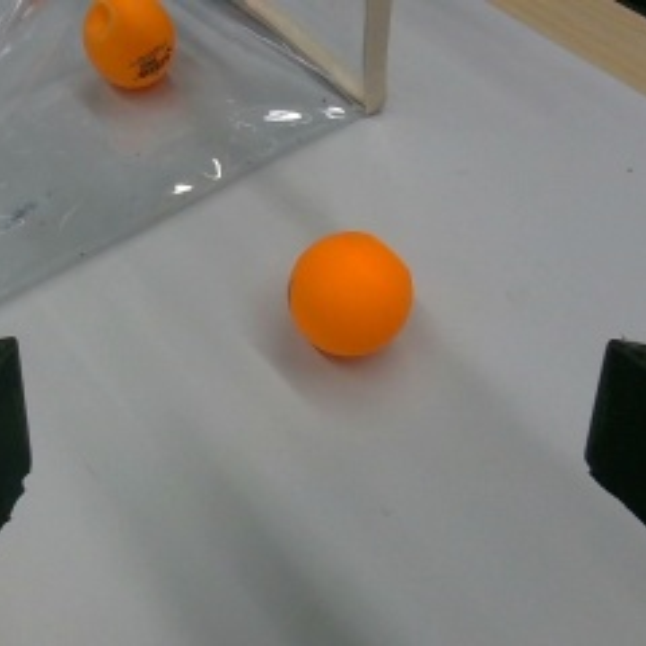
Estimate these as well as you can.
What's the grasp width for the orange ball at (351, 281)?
Around 3.7 cm
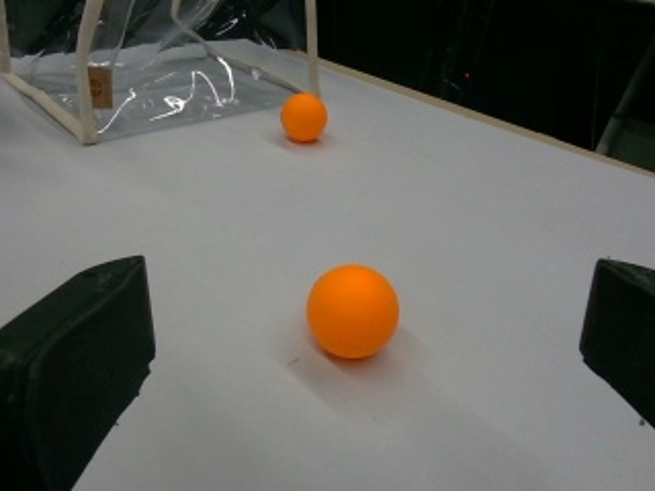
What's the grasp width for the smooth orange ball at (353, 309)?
Around 3.8 cm
